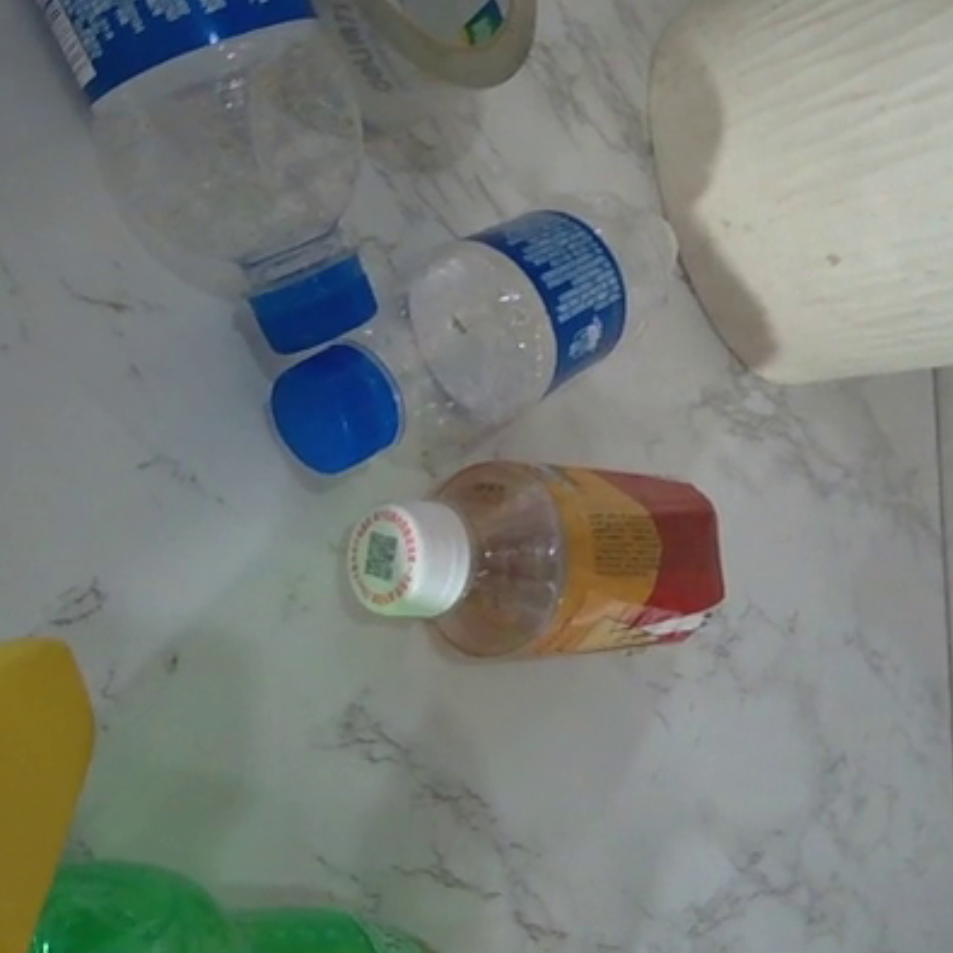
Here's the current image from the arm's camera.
Query: Suppose the picture is rotated 270 degrees counterclockwise. Is the green bottle seen at (117, 922) then in the top or bottom half?
1) bottom 2) top
Result: 2
Query: Turning the photo 90 degrees so its left edge becomes the bottom, would the green bottle seen at (117, 922) be below or above the gripper?
1) above 2) below
Result: 2
